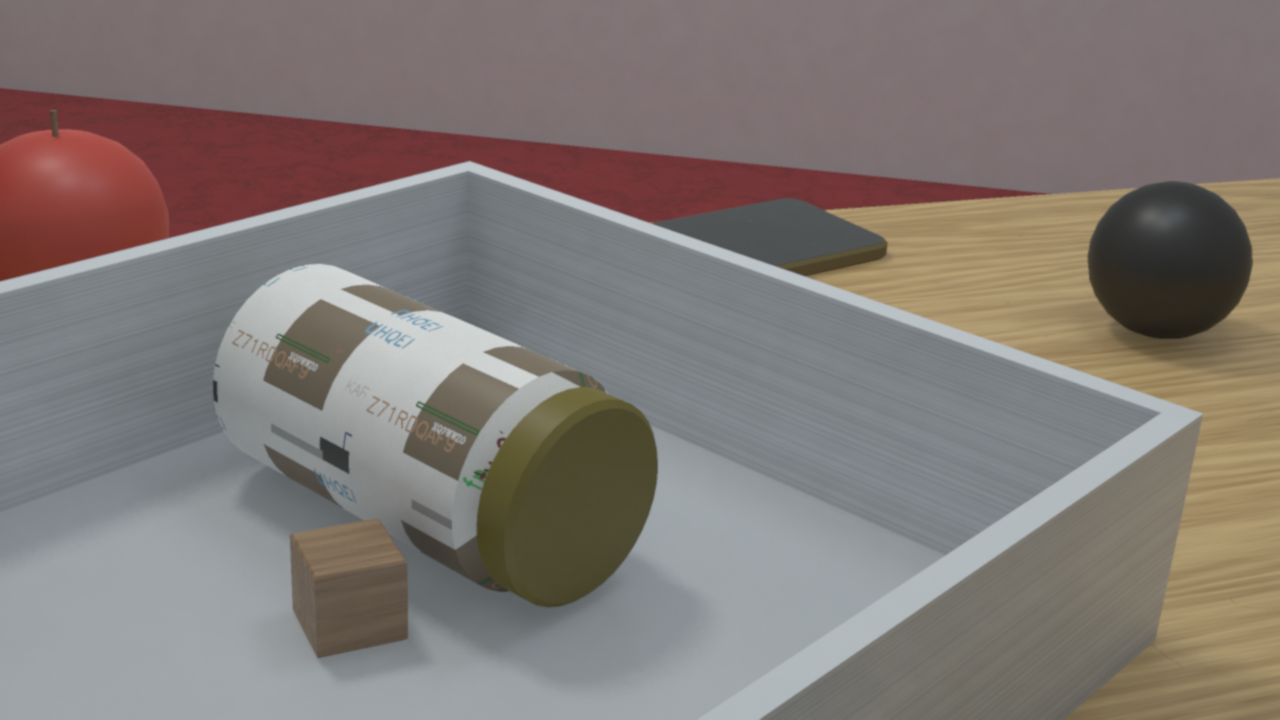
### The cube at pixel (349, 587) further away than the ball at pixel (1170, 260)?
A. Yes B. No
B.

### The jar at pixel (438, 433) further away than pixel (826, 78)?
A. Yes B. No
B.

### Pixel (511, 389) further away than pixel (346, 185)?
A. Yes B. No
B.

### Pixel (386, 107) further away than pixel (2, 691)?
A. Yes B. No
A.

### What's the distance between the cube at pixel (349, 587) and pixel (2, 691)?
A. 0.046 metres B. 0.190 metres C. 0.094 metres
C.

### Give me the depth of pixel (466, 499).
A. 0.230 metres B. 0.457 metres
B.

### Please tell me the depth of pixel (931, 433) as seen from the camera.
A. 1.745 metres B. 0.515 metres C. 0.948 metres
B.

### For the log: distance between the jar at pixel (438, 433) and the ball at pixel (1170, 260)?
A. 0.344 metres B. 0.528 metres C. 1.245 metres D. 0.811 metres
A.

